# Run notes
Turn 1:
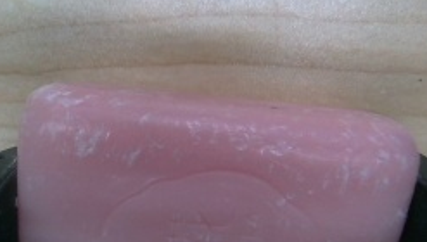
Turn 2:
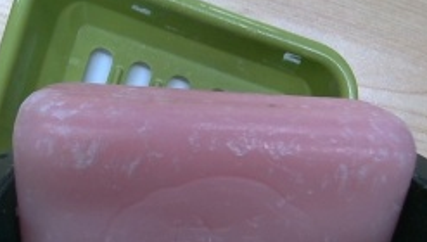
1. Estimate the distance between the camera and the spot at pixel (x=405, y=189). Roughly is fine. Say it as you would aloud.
Seven centimetres
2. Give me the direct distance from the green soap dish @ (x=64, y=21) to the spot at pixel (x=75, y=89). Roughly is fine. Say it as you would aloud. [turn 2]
Nine centimetres
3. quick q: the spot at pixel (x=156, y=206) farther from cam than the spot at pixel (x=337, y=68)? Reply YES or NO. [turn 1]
NO
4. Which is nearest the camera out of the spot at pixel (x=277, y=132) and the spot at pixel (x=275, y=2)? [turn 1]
The spot at pixel (x=277, y=132)
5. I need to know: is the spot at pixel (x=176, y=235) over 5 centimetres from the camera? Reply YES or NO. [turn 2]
YES
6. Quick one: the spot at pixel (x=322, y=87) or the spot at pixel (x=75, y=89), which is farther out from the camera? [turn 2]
The spot at pixel (x=322, y=87)
